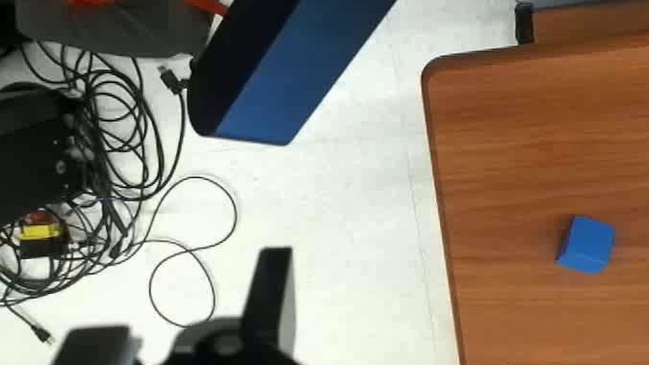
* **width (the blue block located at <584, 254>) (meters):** 0.03
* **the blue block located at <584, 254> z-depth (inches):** 20
